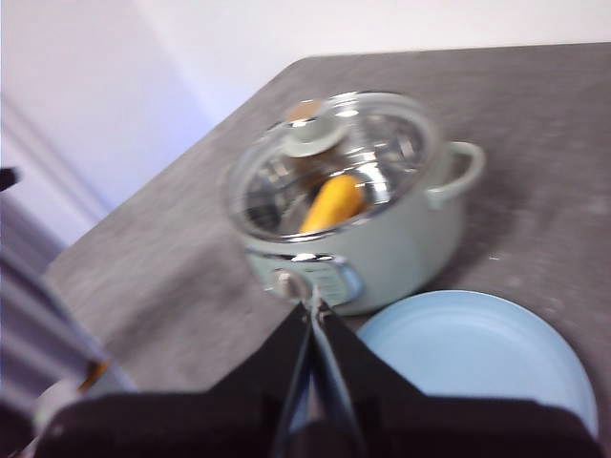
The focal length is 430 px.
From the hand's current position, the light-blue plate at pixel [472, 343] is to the right.
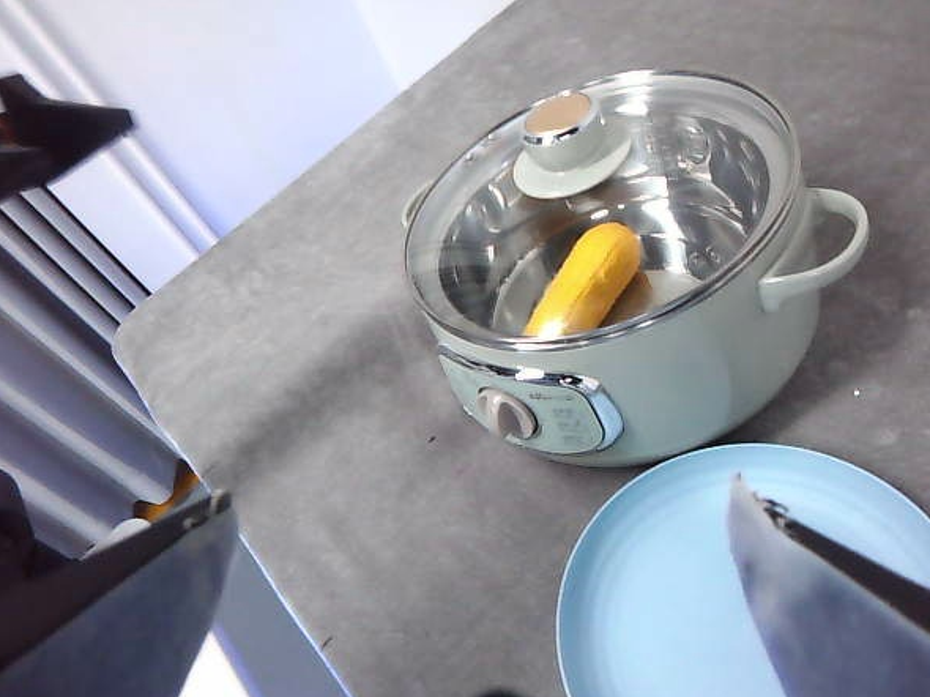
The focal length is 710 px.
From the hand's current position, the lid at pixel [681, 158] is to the right.
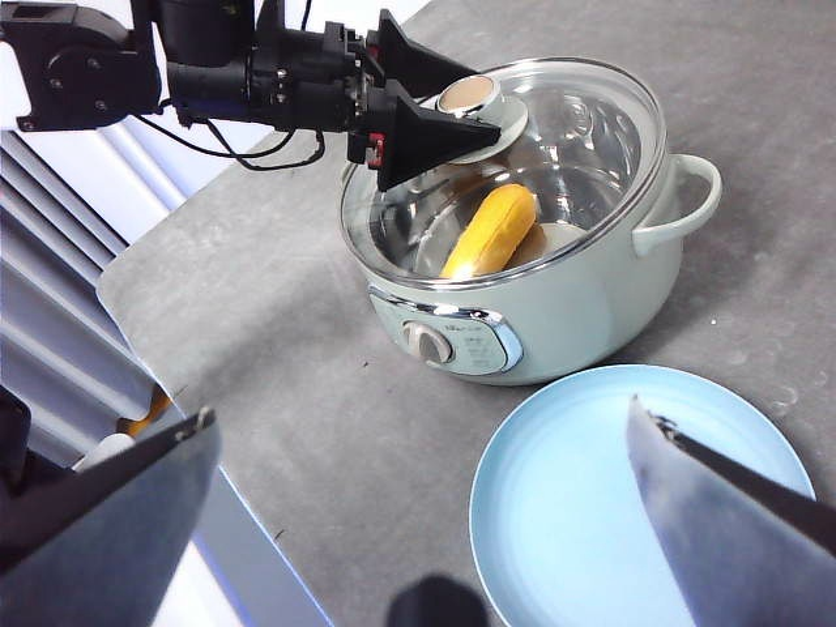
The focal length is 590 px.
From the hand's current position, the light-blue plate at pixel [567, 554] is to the right.
